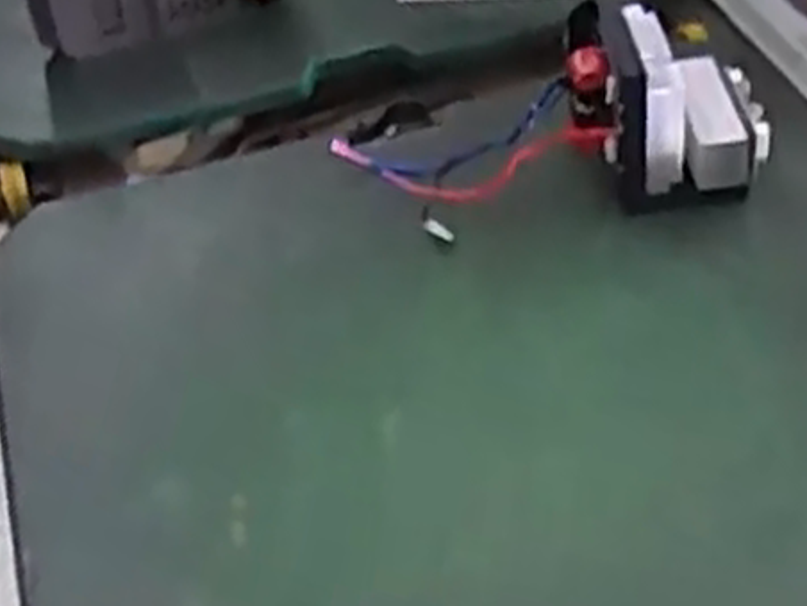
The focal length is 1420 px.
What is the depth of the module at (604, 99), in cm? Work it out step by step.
Opposite edges: (328, 151), (750, 85)
Real span ≈ 31.0 cm
Span in the image = √((750 − 328)² + (151 − 85)²) = 427 px
Distance from the camera = focal length × real span / span in the image = 1420 × 31.0 / 427 = 103.1 cm
